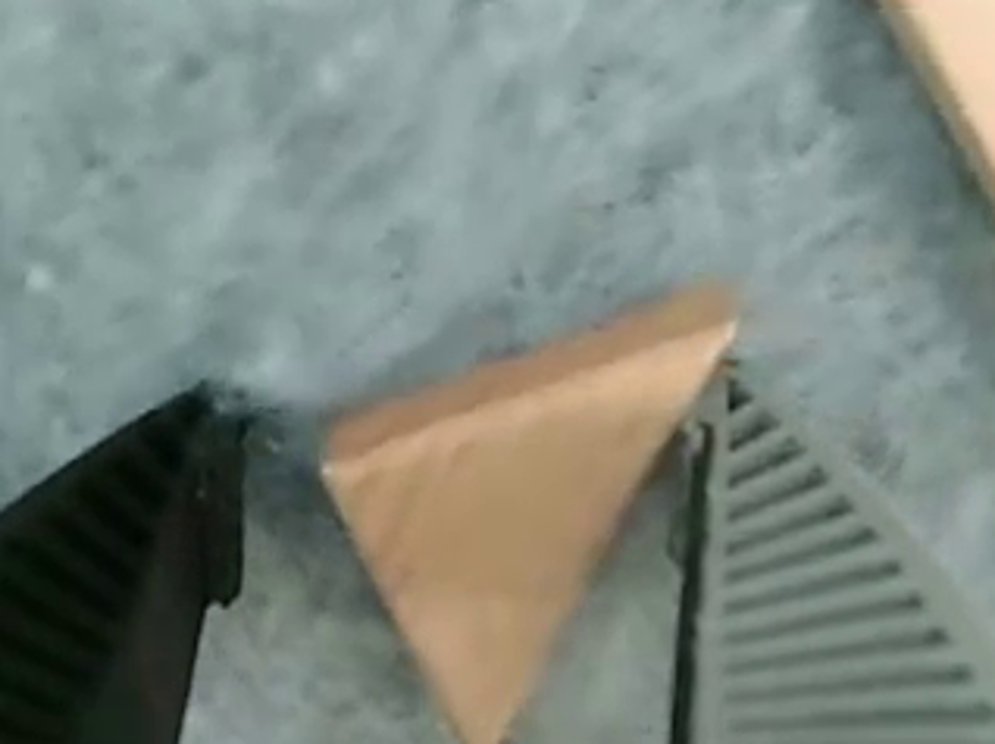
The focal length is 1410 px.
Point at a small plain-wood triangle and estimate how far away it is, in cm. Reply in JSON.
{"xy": [520, 492], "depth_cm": 11.0}
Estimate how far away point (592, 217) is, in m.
0.103
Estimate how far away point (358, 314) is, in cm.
10.7
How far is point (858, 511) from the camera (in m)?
0.100
